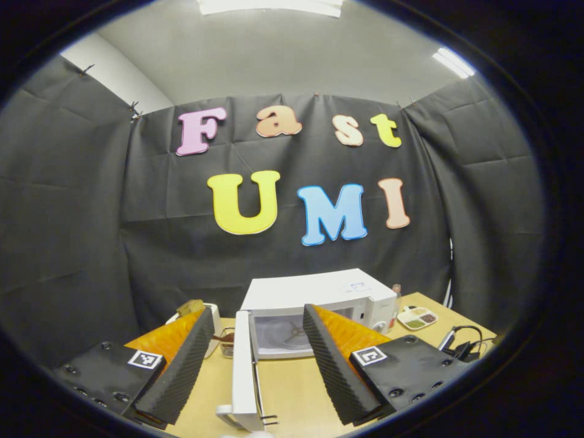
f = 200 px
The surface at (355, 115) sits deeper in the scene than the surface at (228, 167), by nineteen centimetres.
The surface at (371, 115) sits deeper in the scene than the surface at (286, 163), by seventeen centimetres.
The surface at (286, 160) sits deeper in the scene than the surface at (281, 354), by forty-nine centimetres.
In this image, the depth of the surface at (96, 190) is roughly fifty-four centimetres.
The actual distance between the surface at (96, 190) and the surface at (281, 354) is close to one hundred eight centimetres.
